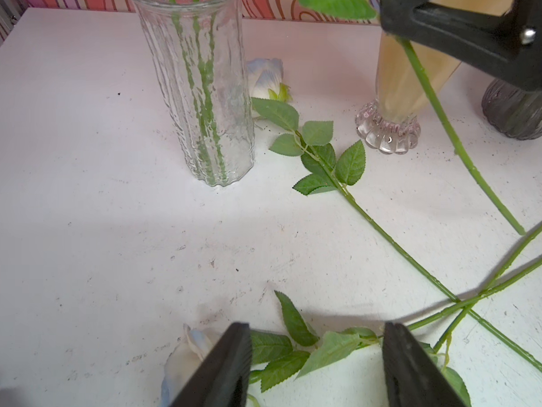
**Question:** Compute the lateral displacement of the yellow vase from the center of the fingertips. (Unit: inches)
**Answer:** Right: 3.8 in.

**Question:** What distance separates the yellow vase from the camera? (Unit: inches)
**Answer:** Around 15.3 in.

